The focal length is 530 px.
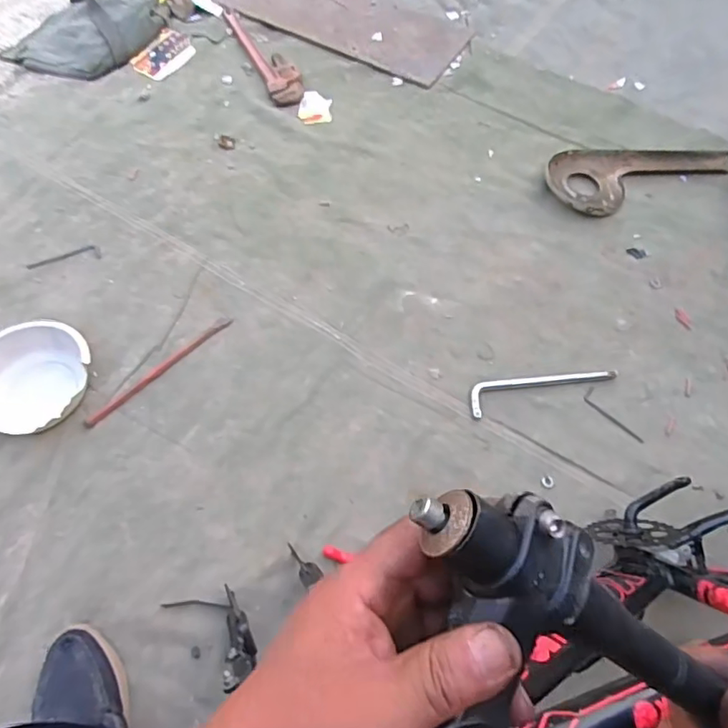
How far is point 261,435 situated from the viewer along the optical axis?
2.698 ft

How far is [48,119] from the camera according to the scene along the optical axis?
3.537ft

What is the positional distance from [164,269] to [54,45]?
67.1 cm

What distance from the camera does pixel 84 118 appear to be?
1.082 metres

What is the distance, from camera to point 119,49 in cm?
115.1

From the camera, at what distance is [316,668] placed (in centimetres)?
19.8

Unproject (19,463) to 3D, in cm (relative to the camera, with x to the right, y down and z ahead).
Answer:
(-50.7, 14.6, 78.1)

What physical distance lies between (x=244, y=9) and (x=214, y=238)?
0.687 metres

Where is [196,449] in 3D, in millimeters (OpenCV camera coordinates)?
(-256, 130, 812)

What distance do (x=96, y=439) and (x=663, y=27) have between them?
5.218ft

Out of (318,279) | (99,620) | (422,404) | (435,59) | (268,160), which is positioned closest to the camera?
(99,620)

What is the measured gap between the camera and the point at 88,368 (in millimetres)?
843

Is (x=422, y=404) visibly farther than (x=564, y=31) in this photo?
No

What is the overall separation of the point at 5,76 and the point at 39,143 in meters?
0.263

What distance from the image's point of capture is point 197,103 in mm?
1132

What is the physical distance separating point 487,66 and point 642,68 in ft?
1.236

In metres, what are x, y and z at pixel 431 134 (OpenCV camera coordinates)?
(0.143, -0.488, 1.137)

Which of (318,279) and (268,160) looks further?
(268,160)

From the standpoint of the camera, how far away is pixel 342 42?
4.067ft

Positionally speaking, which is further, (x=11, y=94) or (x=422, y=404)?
(x=11, y=94)

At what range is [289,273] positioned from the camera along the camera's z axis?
0.951m

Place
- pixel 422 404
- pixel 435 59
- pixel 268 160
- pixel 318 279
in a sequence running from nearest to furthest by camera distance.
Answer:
pixel 422 404 < pixel 318 279 < pixel 268 160 < pixel 435 59

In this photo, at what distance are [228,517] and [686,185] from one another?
108.6 centimetres
